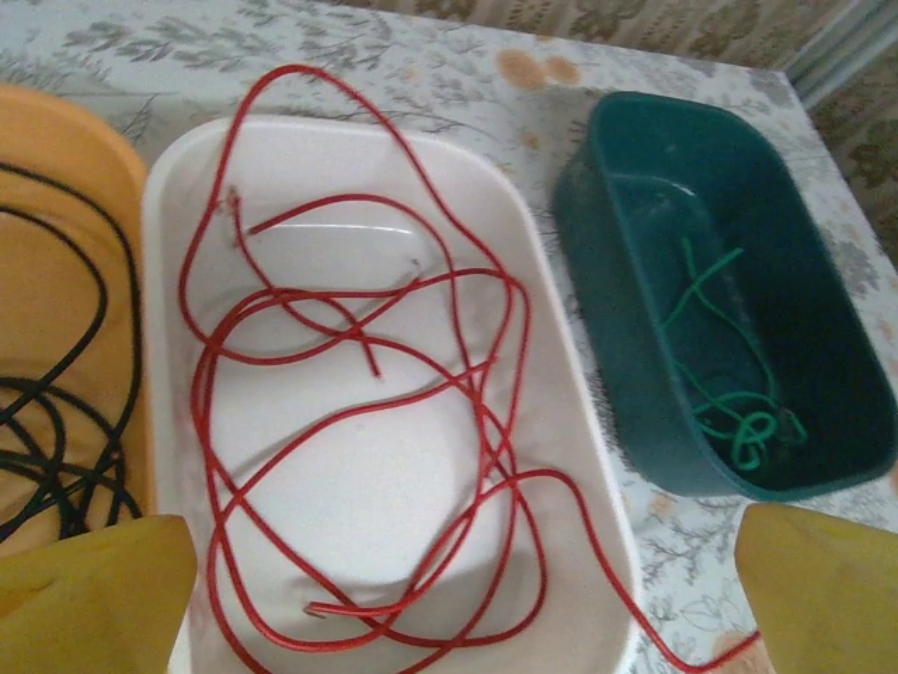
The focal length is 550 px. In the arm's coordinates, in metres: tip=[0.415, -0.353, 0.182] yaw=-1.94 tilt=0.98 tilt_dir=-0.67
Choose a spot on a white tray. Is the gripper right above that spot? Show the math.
White tray: pixel (362, 499)
Going straight down, the gripper lands at: (315, 580)
Gap right in the image ≈ 0.018 m
Gap up in the image ≈ 0.034 m
Image right, in the arm's axes = (cos(yaw), sin(yaw)) = (cos(-1.94), sin(-1.94)) = (-0.361, -0.933)
Image up, in the arm's axes = (-sin(yaw), cos(yaw)) = (0.933, -0.361)
Move = gap right × image right + gap up × image up = 0.018 × (-0.361, -0.933) + 0.034 × (0.933, -0.361) = (0.025, -0.029) m
Target = tip + move = (0.415, -0.353) + (0.025, -0.029) = (0.440, -0.382) m
Distance to move = √(0.025² + (-0.029)²) = 0.038 m
Lined up (within 0.02 m)? 0.038 ≥ 0.02, so no
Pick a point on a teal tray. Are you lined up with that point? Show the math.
Teal tray: pixel (668, 172)
Going straight down, the gripper lands at: (315, 580)
Gap right in the image ≈ 0.221 m
Gap up in the image ≈ 0.270 m
Image right, in the arm's axes = (cos(yaw), sin(yaw)) = (cos(-1.94), sin(-1.94)) = (-0.361, -0.933)
Image up, in the arm's axes = (-sin(yaw), cos(yaw)) = (0.933, -0.361)
Move = gap right × image right + gap up × image up = 0.221 × (-0.361, -0.933) + 0.270 × (0.933, -0.361) = (0.172, -0.304) m
Target = tip + move = (0.415, -0.353) + (0.172, -0.304) = (0.587, -0.657) m
Distance to move = √(0.172² + (-0.304)²) = 0.349 m
Lined up (within 0.02 m)? 0.349 ≥ 0.02, so no
